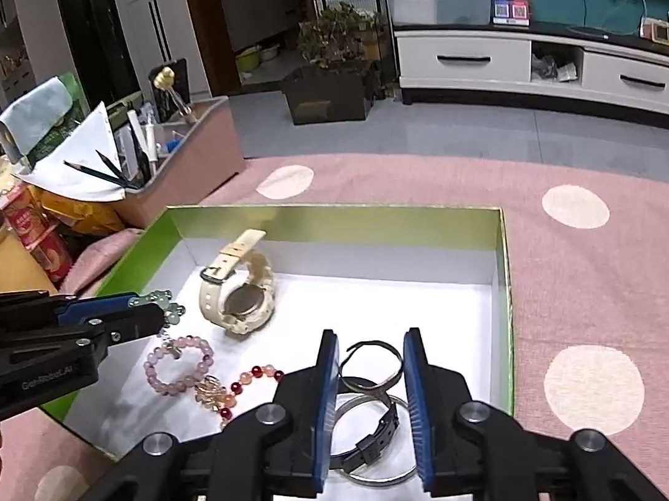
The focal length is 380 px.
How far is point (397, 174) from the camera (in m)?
0.42
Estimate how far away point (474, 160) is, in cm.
42.1
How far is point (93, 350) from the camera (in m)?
0.13
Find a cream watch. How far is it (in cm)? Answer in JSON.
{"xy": [246, 306], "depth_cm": 27.5}
